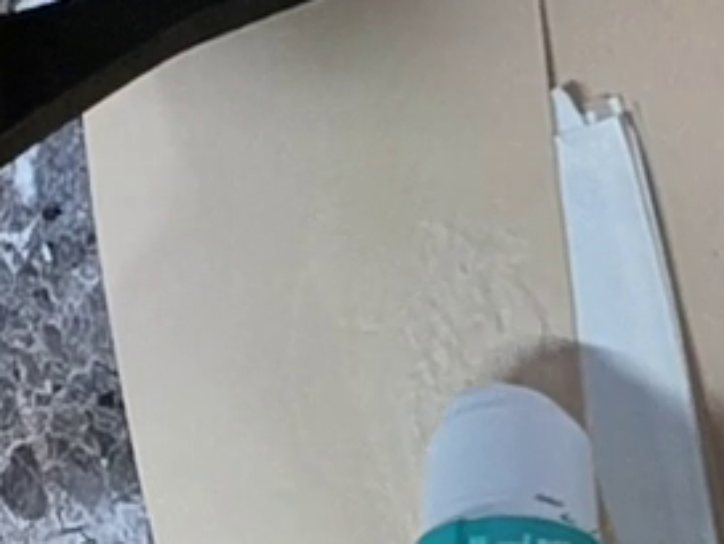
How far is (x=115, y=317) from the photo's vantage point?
16.3 cm

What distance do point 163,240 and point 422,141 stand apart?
53 mm

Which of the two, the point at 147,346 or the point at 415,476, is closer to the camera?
the point at 415,476

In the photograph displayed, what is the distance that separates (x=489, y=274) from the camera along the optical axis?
0.122 m

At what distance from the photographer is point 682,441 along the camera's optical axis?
10.7 cm

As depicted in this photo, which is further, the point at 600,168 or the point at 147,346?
the point at 147,346

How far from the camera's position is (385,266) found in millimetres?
130

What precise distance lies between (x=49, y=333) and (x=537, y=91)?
4.26 inches

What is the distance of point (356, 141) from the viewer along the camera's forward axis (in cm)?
13.3

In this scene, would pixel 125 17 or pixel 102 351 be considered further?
pixel 102 351

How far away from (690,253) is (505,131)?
0.030 m

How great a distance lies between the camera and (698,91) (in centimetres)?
10.7

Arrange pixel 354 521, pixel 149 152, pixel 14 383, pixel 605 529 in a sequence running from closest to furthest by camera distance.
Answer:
1. pixel 605 529
2. pixel 354 521
3. pixel 149 152
4. pixel 14 383

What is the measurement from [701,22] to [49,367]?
0.135 meters

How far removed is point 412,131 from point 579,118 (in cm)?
2.5

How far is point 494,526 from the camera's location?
93 mm

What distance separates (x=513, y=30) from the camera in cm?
12.0

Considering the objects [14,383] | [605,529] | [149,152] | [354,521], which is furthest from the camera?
[14,383]

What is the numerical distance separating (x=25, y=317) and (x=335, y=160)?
8.2 centimetres

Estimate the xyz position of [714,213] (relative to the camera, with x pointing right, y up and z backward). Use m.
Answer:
(0.043, 0.007, -0.106)

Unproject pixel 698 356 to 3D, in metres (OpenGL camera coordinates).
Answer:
(0.041, -0.010, -0.106)

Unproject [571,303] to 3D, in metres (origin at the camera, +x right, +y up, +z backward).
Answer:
(0.027, -0.004, -0.115)

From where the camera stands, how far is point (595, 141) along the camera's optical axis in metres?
0.113
